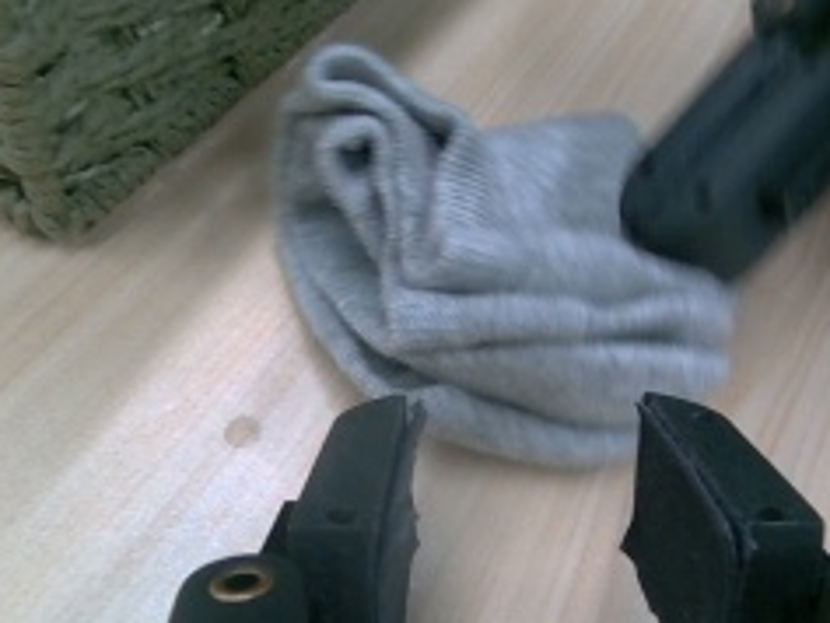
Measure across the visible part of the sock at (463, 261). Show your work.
True span ≈ 8.8 cm
Edges: (279, 212), (729, 332)
Span in pixels = √((729 − 279)² + (332 − 212)²) = 466 px
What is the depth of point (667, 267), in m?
0.130
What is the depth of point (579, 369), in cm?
13.0
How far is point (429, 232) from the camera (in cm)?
12.6
